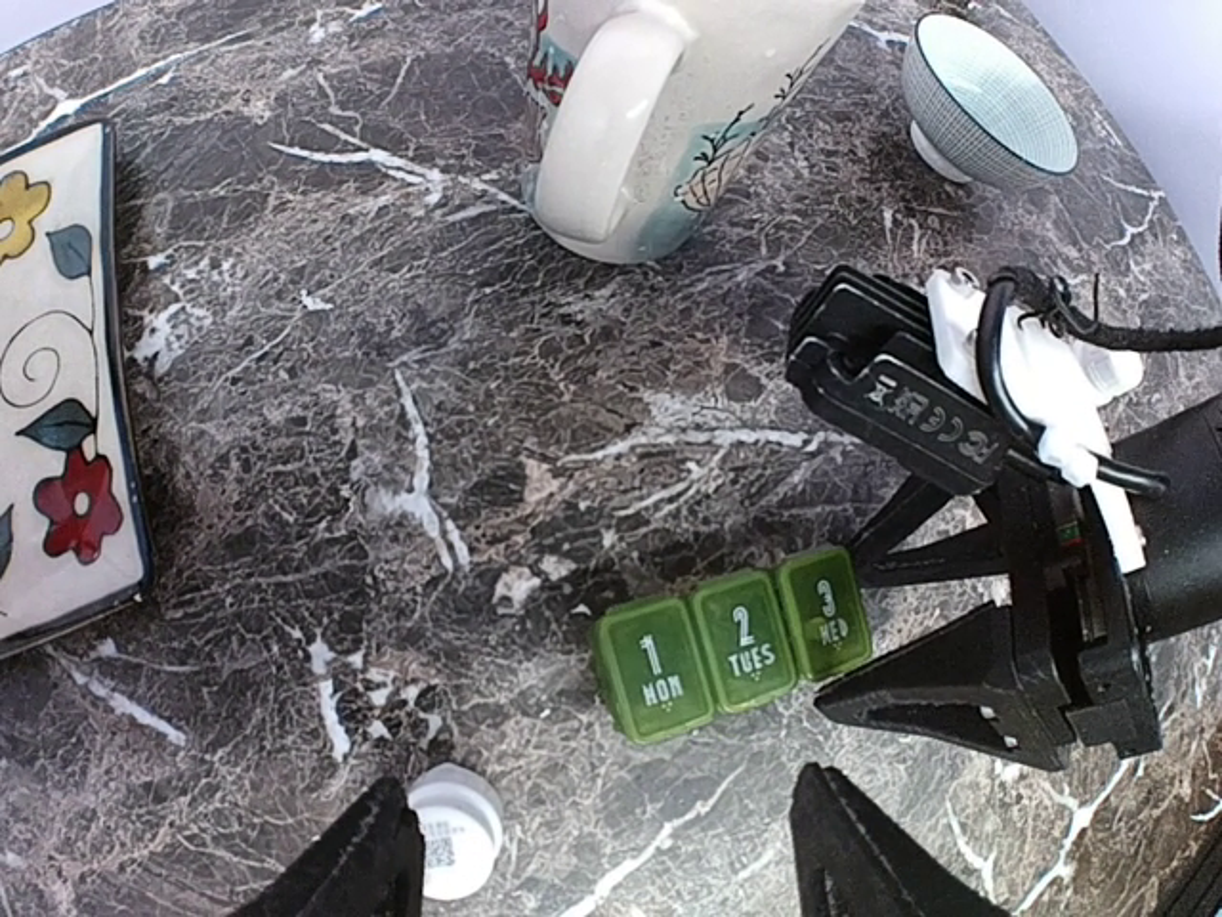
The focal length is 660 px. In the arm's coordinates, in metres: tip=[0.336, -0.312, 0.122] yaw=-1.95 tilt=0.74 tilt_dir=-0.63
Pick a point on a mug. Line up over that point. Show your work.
Mug: pixel (613, 176)
Where the gripper would land: (531, 732)
Gap right in the image ≈ 0.003 m
Gap up in the image ≈ 0.117 m
Image right, in the arm's axes = (cos(yaw), sin(yaw)) = (cos(-1.95), sin(-1.95)) = (-0.370, -0.929)
Image up, in the arm's axes = (-sin(yaw), cos(yaw)) = (0.929, -0.370)
Move = gap right × image right + gap up × image up = 0.003 × (-0.370, -0.929) + 0.117 × (0.929, -0.370) = (0.108, -0.046) m
Target = tip + move = (0.336, -0.312) + (0.108, -0.046) = (0.444, -0.358) m
Distance to move = √(0.108² + (-0.046)²) = 0.117 m
Lined up before moving (within 0.02 m)? 0.117 ≥ 0.02, so no
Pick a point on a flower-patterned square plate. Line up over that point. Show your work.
Flower-patterned square plate: pixel (73, 533)
Where the gripper would land: (531, 732)
Gap right in the image ≈ -0.155 m
Gap up in the image ≈ 0.052 m
Image right, in the arm's axes = (cos(yaw), sin(yaw)) = (cos(-1.95), sin(-1.95)) = (-0.370, -0.929)
Image up, in the arm's axes = (-sin(yaw), cos(yaw)) = (0.929, -0.370)
Move = gap right × image right + gap up × image up = -0.155 × (-0.370, -0.929) + 0.052 × (0.929, -0.370) = (0.106, 0.125) m
Target = tip + move = (0.336, -0.312) + (0.106, 0.125) = (0.442, -0.187) m
Distance to move = √(0.106² + 0.125²) = 0.164 m
Lined up before moving (within 0.02 m)? 0.164 ≥ 0.02, so no
